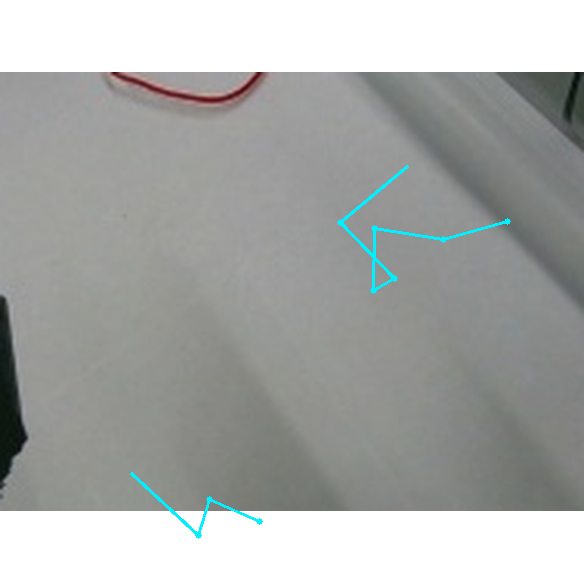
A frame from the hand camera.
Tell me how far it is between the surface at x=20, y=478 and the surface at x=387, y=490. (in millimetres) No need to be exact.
79
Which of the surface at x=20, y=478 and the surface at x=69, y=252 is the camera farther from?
surface at x=69, y=252
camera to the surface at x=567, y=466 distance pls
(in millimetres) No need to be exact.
126
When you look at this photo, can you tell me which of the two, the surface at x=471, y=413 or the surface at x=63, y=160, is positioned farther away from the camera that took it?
surface at x=63, y=160
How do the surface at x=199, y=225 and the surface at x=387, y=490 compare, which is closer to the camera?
surface at x=387, y=490
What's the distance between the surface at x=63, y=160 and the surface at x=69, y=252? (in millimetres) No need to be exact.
29
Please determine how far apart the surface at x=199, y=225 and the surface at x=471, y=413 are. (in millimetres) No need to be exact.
77
